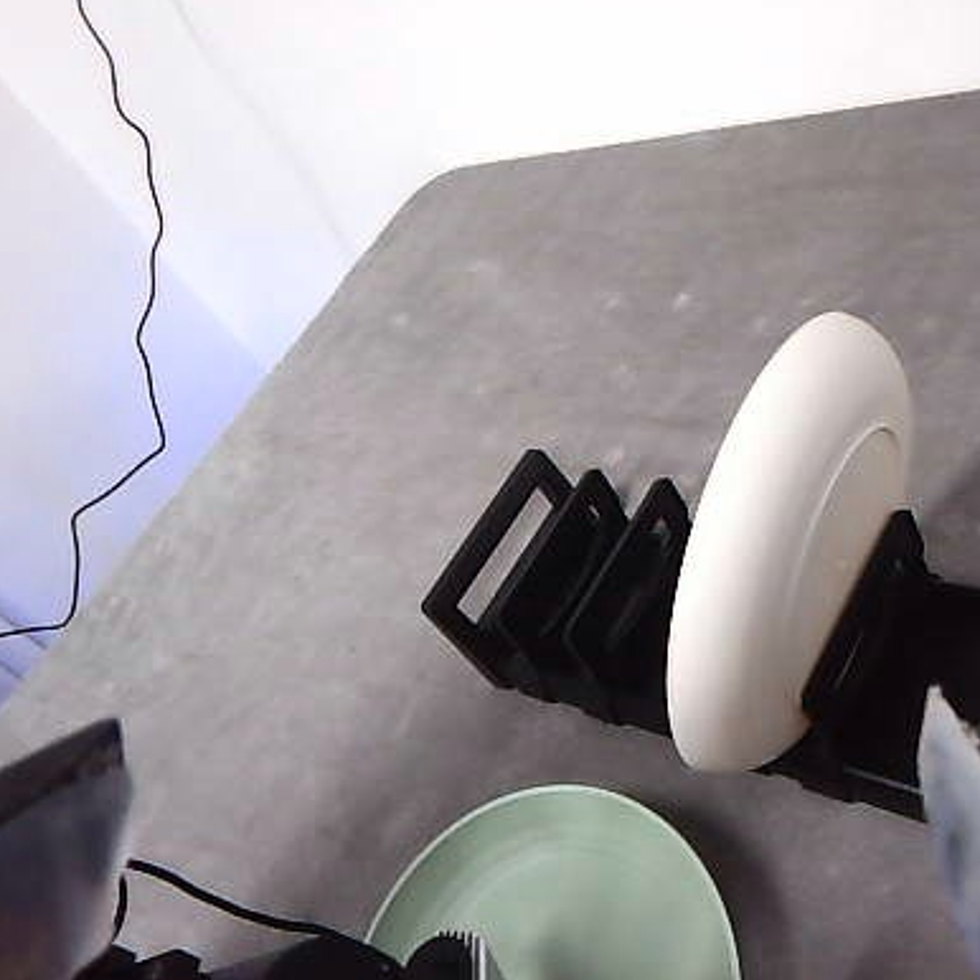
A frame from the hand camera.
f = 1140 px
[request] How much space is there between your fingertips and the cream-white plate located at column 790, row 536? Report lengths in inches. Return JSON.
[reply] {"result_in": 11.2}
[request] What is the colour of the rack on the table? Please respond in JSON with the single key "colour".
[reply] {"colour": "black"}
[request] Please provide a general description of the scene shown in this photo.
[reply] The photo shows a grey tabletop with a black slotted rack holding an upright dish, and another dish lying near the bottom edge. A thin dark cable runs across the pale area to the left of the table. Parts of the gripper are visible at the lower left and right edges.
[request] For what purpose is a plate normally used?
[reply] A plate is normally used for serving and holding food.
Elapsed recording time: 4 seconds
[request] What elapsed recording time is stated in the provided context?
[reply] The stated elapsed recording time is 4 seconds.
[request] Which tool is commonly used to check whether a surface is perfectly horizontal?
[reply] A spirit level.
